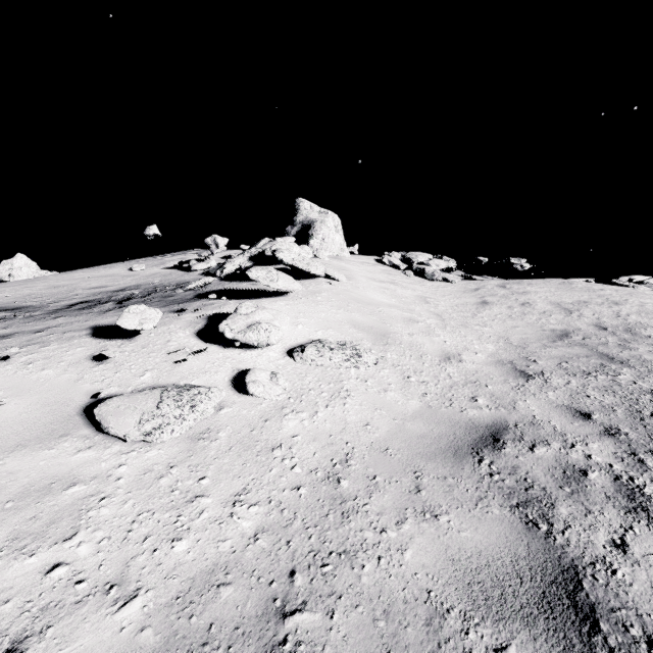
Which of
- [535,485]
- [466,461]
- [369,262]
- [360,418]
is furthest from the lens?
[369,262]

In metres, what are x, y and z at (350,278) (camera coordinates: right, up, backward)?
(0.71, 1.44, -9.70)

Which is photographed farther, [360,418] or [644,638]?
[360,418]

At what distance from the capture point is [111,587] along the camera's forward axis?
72.5 inches

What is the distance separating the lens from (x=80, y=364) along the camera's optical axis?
403 cm

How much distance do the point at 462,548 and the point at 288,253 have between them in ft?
21.9

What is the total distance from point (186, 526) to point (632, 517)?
307 centimetres

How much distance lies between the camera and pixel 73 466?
270 cm

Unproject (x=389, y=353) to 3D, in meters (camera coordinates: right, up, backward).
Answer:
(0.98, -0.42, -5.12)

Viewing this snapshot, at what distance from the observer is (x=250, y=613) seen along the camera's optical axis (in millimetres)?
1706

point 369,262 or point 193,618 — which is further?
point 369,262

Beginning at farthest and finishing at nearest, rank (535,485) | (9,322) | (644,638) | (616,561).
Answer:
(9,322) → (535,485) → (616,561) → (644,638)

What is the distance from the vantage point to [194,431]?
318 centimetres

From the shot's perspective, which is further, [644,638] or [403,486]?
[403,486]

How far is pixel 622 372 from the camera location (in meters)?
5.12

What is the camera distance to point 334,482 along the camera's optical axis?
8.85 ft

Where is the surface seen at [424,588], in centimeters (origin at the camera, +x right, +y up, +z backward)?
(54, -144, -179)

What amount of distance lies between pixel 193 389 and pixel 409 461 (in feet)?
7.41

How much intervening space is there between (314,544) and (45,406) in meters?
3.12

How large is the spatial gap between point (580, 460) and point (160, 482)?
359 cm

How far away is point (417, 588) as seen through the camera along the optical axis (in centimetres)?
179

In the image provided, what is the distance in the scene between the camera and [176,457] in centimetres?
287

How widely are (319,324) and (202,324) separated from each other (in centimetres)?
189
